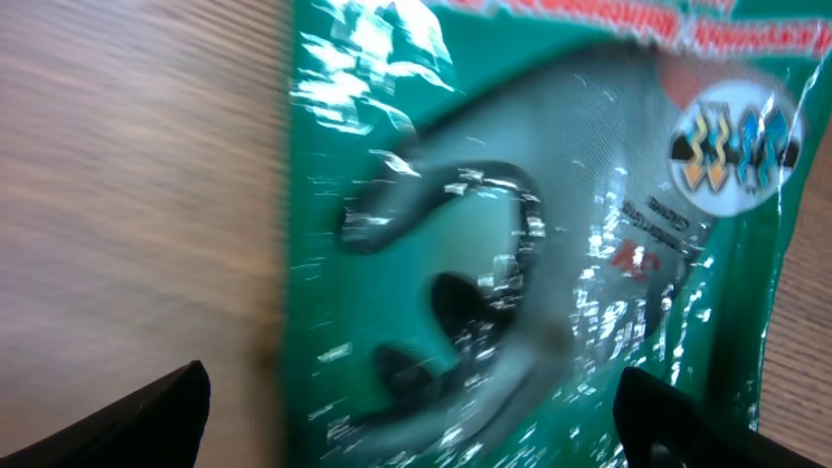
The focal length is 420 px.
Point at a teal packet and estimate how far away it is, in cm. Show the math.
Position in the image: (555, 147)
Opposite edges: (290, 233), (791, 233)
Span in pixels = 791 - 290 = 501 px
Actual span: about 14.5 cm
Depth = focal length * actual span / span in pixels = 420 * 14.5 / 501 = 12.2 cm
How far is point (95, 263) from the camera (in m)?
0.105
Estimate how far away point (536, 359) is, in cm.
11.9
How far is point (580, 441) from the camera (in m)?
0.125
